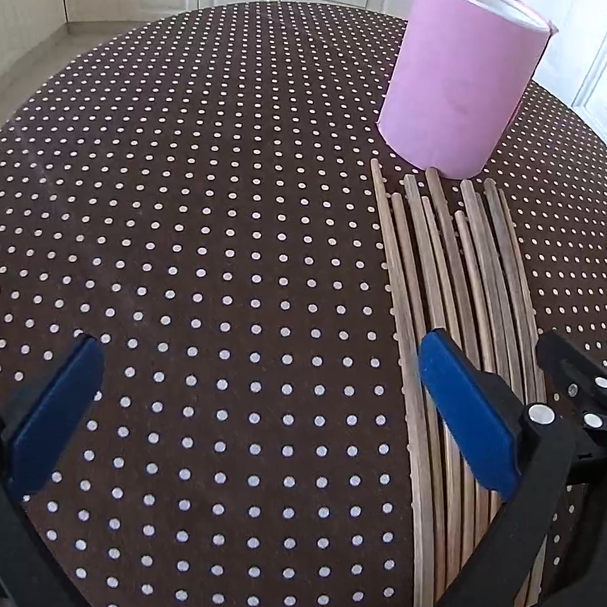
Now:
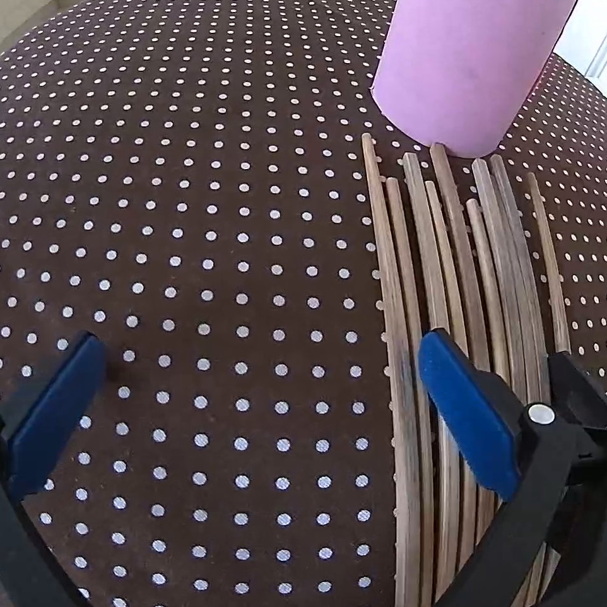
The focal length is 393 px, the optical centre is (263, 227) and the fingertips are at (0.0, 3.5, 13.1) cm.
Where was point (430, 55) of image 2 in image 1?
[427, 95]
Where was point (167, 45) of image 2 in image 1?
[188, 82]
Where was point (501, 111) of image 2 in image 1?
[484, 141]
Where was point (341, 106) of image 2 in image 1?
[353, 137]
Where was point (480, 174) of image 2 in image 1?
[466, 192]
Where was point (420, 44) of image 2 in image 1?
[418, 86]
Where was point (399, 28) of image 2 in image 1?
[401, 71]
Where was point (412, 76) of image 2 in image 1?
[412, 112]
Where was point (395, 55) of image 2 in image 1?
[399, 95]
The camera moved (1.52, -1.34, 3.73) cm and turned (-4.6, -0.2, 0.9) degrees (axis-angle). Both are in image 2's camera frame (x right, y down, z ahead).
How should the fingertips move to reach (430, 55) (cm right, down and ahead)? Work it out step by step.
Match in image 1: (427, 95)
Lens distortion: too large to triangulate
Depth by eye ≈ 14.4 cm
Right of the camera ≈ 7.1 cm
Down from the camera ≈ -7.3 cm
Offset = (right, down, depth) - fingertips = (7.1, -7.3, 14.4) - (0.0, 3.5, 13.1) = (7.1, -10.8, 1.3) cm
Would closing now pinch that exact spot? no
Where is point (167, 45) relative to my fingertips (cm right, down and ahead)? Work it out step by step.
Match in image 1: (188, 82)
Lens distortion: too large to triangulate
Depth by eye ≈ 19.9 cm
Right of the camera ≈ -5.4 cm
Down from the camera ≈ -10.2 cm
Offset = (right, down, depth) - fingertips = (-5.4, -10.2, 19.9) - (0.0, 3.5, 13.1) = (-5.4, -13.7, 6.8) cm
Would closing now pinch that exact spot? no
